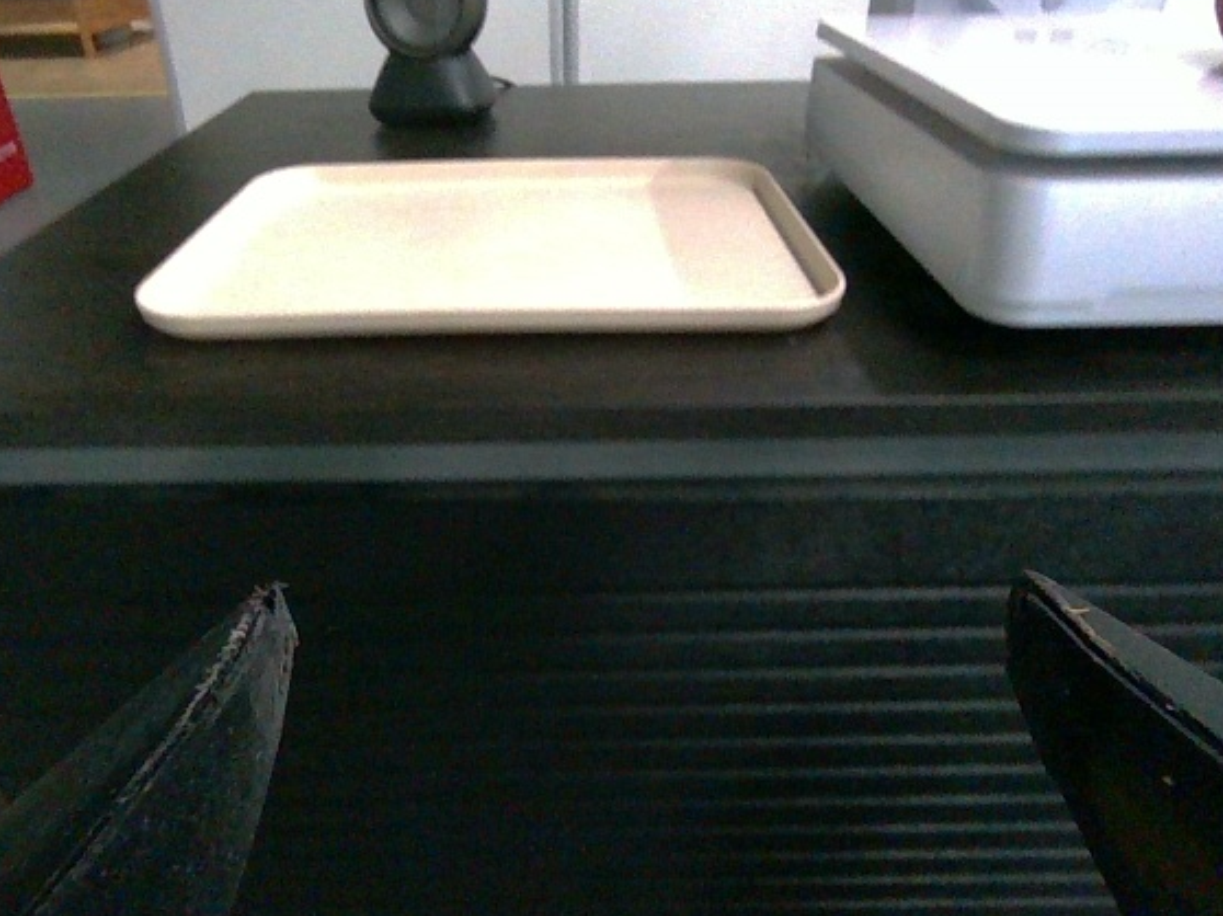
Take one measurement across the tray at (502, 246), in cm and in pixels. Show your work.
True span ≈ 31.0 cm
Edges: (173, 253), (817, 241)
Apparent span = √((817 - 173)² + (253 - 241)²) = 644 px
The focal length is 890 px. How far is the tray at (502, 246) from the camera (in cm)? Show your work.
Distance from the camera = focal length × true span / apparent span = 890 × 31.0 / 644 = 42.8 cm
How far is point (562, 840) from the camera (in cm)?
41.8
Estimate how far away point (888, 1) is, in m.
0.636
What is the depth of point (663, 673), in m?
0.370
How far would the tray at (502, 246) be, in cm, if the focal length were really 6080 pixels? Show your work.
Distance from the camera = focal length × true span / apparent span = 6080 × 31.0 / 644 = 292.7 cm
